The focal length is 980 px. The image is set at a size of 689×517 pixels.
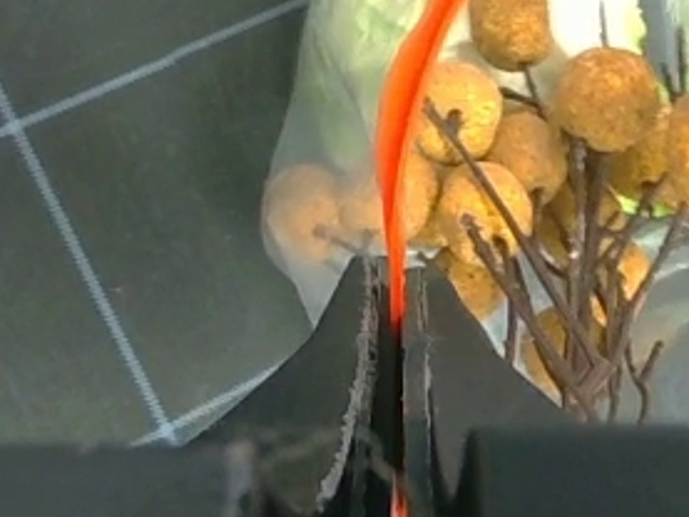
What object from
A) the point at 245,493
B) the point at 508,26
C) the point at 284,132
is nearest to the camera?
the point at 245,493

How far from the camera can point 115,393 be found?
1.056 feet

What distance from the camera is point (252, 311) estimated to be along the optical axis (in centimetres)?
33.2

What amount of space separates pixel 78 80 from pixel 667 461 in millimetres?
305

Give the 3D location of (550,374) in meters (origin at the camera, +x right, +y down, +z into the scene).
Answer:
(0.045, 0.025, 0.210)

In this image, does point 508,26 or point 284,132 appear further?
point 284,132

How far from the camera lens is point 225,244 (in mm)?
329

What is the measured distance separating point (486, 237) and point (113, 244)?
144 mm

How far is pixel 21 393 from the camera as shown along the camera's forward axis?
0.32 metres

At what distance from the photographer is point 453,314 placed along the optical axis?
0.391 ft

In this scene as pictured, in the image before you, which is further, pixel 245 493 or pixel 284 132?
pixel 284 132

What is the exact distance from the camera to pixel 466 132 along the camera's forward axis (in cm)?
22.5

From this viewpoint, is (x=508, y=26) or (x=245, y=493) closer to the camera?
(x=245, y=493)

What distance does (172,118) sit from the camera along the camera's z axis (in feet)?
1.06

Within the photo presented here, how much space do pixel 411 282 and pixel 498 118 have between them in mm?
108

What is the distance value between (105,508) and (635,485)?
0.70 inches

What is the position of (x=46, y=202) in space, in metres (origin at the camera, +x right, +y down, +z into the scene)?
(-0.094, -0.018, 0.315)

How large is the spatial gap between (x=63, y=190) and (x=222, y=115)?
5.6 cm

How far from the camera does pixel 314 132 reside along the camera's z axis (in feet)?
1.06

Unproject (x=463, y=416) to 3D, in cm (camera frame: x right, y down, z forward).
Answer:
(1.1, 1.4, 8.8)

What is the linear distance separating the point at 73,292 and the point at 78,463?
29.3 centimetres

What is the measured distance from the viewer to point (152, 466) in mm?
35

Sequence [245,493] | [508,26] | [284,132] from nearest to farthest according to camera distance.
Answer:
[245,493] → [508,26] → [284,132]
